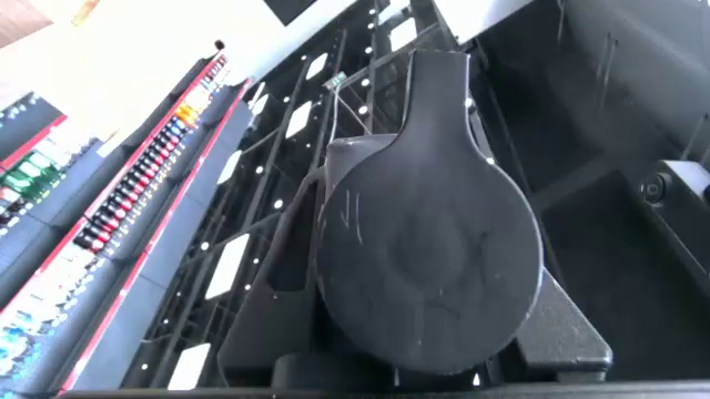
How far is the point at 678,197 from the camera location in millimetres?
222

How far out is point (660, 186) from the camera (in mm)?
233

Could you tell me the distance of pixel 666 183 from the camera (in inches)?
9.03

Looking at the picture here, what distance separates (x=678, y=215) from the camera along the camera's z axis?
8.78 inches
